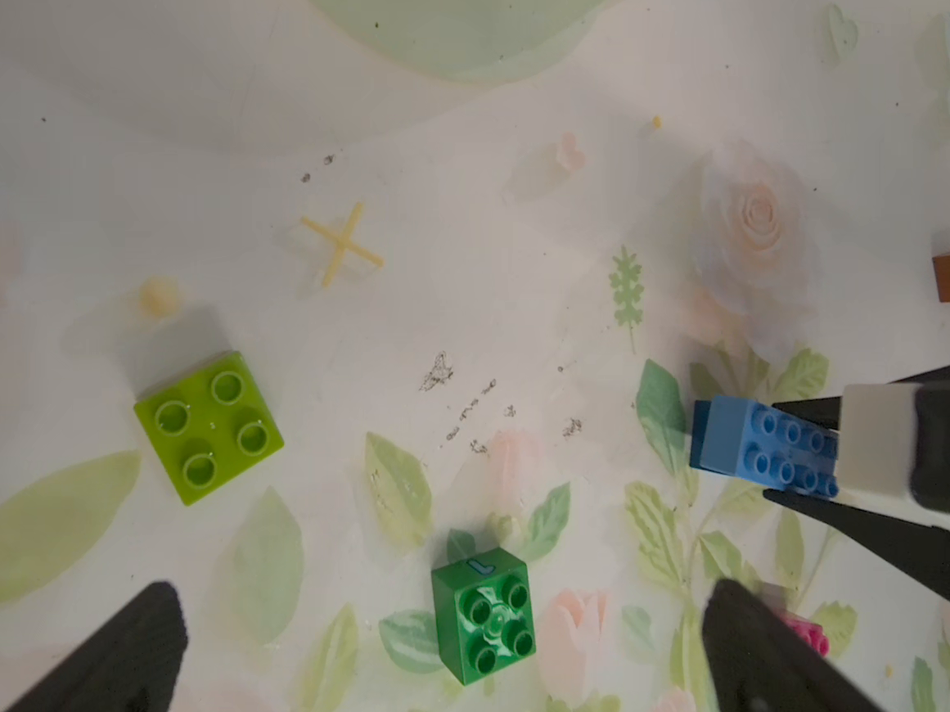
How much should the end effector move right or left, up or down, and forward or back to get to the flowered table sheet seen at (x=20, y=96)? Roughly is fine. Answer: 128 millimeters left, then 65 millimeters up, then 111 millimeters forward
What's the remaining forward stroke to the square green plastic brick seen at (x=206, y=419)? Roughly is fine. Answer: 69 millimeters
sideways move needed to align with the square green plastic brick seen at (x=206, y=419)? Roughly is fine. Answer: 72 millimeters left
